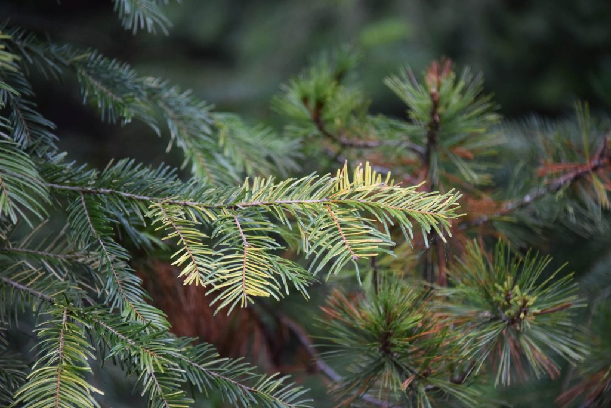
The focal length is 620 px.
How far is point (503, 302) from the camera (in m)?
0.49
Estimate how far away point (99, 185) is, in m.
0.47
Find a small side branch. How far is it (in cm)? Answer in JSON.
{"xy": [341, 232], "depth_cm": 40.9}
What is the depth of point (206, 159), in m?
0.59
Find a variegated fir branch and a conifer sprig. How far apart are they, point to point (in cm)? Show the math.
Variegated fir branch: pixel (280, 203), depth ~ 42.7 cm
Conifer sprig: pixel (512, 312), depth ~ 48.4 cm
Offset in the image plane ~ 19.7 cm
Depth offset = 48.4 - 42.7 = 5.7 cm
Straight-line distance = sqrt(offset in the image plane**2 + depth offset**2) = sqrt(19.7**2 + 5.7**2) = 20.5 cm
